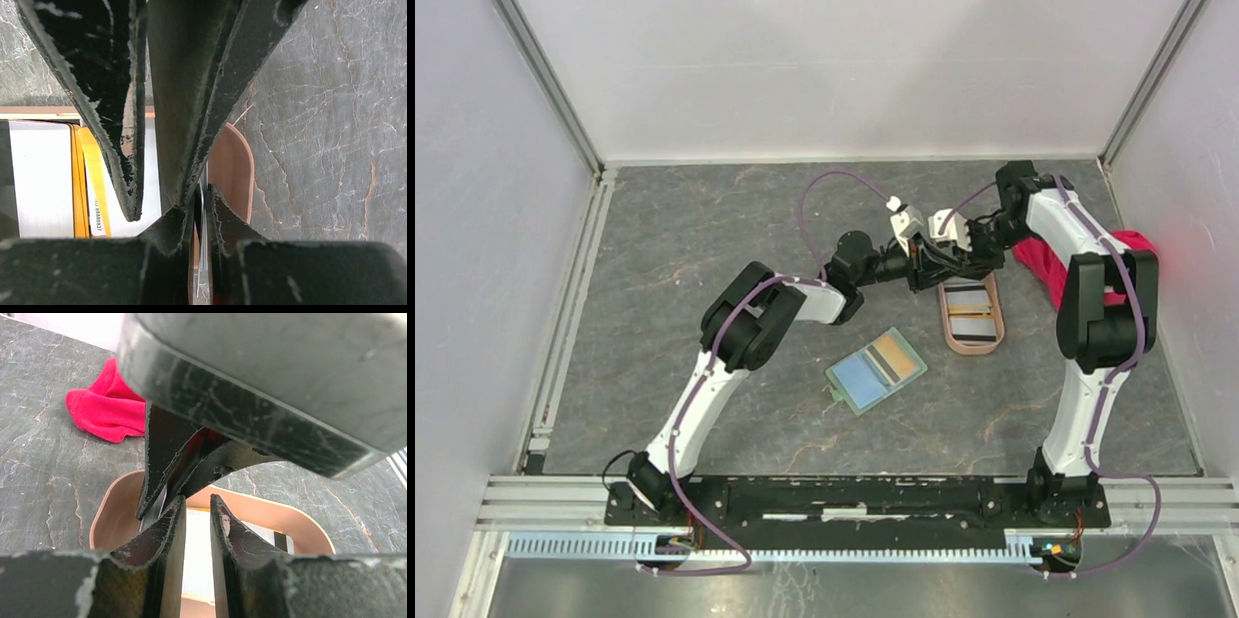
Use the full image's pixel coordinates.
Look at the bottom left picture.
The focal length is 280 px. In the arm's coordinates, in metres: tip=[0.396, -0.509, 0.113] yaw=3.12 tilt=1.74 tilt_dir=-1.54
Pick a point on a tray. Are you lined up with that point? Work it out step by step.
Tray: pixel (108, 522)
Where the gripper would land if lowered vertically: (197, 500)
Offset right in the picture ~ -0.053 m
Offset up in the picture ~ 0.030 m (measured in the arm's xy plane; from this camera angle, the point appears below the landing spot)
Picture right, in the arm's axes = (cos(yaw), sin(yaw)) = (cos(3.12), sin(3.12)) = (-1.000, 0.022)
Picture up, in the arm's axes = (-sin(yaw), cos(yaw)) = (-0.022, -1.000)
Move = offset right * picture right + offset up * picture up = -0.053 * (-1.000, 0.022) + 0.030 * (-0.022, -1.000) = (0.052, -0.031) m
Target = tip + move = (0.396, -0.509) + (0.052, -0.031) = (0.448, -0.540) m
Length of the move = sqrt(0.052**2 + (-0.031)**2) = 0.061 m
Lined up (within 0.02 m)? 0.061 >= 0.02, so no
